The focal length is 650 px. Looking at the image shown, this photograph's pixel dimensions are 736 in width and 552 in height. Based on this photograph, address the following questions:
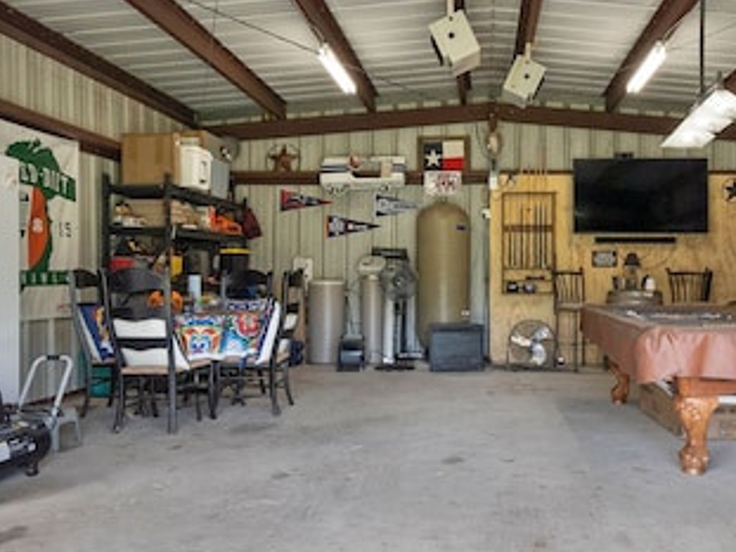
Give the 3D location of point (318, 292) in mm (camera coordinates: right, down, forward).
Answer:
(-597, 243, 9118)

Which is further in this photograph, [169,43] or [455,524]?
[169,43]

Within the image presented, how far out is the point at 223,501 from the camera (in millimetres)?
3478

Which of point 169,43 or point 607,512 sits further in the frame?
point 169,43

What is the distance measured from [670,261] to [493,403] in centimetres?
415

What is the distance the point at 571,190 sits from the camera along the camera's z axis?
8775 mm

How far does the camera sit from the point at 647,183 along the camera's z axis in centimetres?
835

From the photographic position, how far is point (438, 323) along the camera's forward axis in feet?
28.7

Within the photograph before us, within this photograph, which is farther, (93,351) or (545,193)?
(545,193)

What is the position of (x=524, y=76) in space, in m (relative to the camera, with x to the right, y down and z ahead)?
(1.80, -2.23, 7.27)

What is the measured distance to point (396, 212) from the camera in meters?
9.52

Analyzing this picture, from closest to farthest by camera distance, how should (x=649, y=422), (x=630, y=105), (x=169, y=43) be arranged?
(x=649, y=422)
(x=169, y=43)
(x=630, y=105)

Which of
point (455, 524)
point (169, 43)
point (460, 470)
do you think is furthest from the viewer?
point (169, 43)

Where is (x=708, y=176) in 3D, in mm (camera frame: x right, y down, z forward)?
(4705, -1374, 8379)

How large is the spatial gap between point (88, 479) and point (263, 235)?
20.2 ft

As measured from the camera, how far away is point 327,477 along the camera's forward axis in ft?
12.5

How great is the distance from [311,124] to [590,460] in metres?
6.95

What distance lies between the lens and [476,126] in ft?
30.7

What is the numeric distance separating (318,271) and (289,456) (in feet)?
18.2

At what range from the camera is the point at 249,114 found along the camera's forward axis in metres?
9.80

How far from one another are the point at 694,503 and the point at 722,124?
3.51 meters

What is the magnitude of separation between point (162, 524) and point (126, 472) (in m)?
1.04

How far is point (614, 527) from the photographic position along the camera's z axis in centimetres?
279
